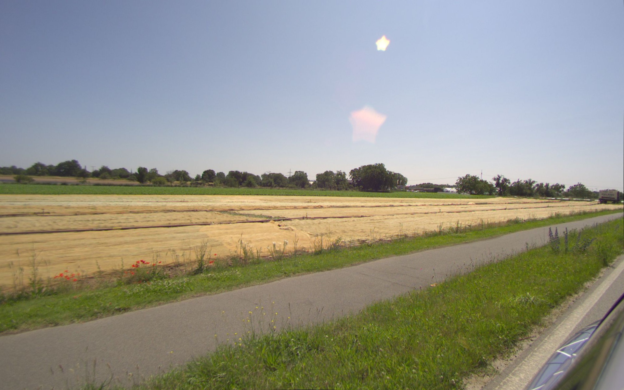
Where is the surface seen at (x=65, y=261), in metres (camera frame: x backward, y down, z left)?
(-8.72, 1.83, 6.56)

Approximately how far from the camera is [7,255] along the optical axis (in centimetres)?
893

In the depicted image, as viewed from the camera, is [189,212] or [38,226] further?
[189,212]

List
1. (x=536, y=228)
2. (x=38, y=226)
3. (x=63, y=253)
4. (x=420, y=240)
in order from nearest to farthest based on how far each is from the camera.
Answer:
1. (x=63, y=253)
2. (x=420, y=240)
3. (x=38, y=226)
4. (x=536, y=228)

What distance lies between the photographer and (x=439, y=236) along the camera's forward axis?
13485 millimetres

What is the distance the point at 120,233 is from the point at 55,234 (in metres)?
2.28

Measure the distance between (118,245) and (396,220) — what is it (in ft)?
55.5

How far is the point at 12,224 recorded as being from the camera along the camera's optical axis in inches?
599

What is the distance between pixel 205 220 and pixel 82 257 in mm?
9313

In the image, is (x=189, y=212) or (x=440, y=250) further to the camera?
(x=189, y=212)

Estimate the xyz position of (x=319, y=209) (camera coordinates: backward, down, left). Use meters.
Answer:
(-31.63, 1.72, -1.17)

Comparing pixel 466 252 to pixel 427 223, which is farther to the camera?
pixel 427 223

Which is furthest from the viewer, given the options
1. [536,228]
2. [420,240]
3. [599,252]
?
[536,228]

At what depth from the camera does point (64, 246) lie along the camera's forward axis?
34.4 ft

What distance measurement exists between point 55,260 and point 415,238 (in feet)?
39.0

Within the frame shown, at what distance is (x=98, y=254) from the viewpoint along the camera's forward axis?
9.37 m

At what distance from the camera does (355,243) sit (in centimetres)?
1094

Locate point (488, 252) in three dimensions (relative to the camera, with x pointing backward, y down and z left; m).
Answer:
(-10.31, 1.88, -5.79)

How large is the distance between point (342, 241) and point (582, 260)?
7.37 metres

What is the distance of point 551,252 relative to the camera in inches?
305

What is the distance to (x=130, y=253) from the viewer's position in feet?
32.0

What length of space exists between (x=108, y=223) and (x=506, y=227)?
67.5 ft

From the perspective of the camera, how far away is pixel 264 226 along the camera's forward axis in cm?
1725
